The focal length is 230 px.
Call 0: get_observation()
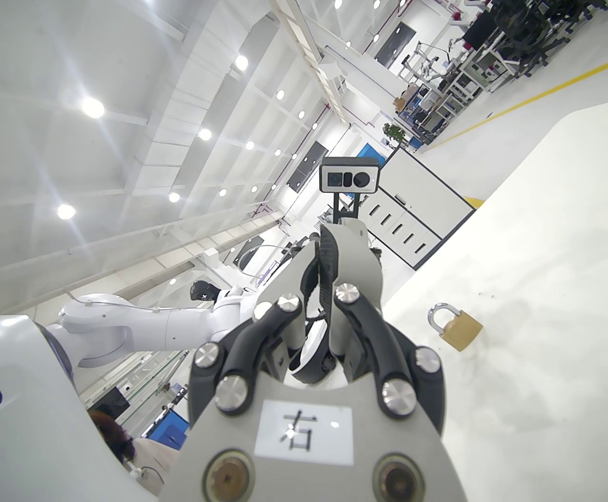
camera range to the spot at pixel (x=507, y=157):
2.09 m
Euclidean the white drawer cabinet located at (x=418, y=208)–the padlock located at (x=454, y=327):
1.91 m
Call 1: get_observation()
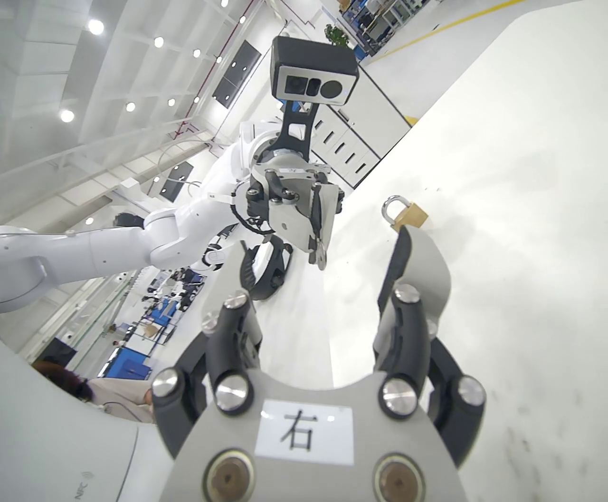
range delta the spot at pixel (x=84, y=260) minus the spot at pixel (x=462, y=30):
-2.00 m
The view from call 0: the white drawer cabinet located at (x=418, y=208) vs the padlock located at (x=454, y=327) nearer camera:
the padlock
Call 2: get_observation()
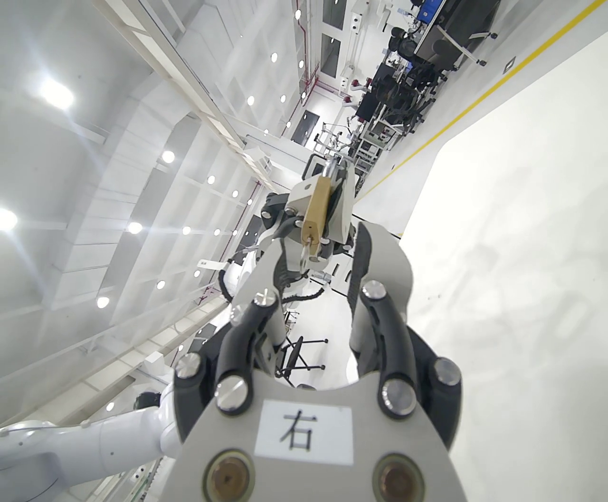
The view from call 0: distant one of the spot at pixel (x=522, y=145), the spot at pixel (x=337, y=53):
the spot at pixel (x=337, y=53)
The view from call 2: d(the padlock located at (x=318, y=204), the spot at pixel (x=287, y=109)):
7.75 m
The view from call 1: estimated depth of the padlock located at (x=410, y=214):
0.31 m
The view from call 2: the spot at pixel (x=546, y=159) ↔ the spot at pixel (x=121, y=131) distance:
4.34 m
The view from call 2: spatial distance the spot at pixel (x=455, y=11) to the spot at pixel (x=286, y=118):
5.39 m
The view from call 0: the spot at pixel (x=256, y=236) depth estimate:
6.36 m
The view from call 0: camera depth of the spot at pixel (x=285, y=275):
0.10 m
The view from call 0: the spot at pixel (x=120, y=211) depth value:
3.64 m
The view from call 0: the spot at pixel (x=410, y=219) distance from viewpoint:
2.02 m
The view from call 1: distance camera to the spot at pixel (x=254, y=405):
0.05 m
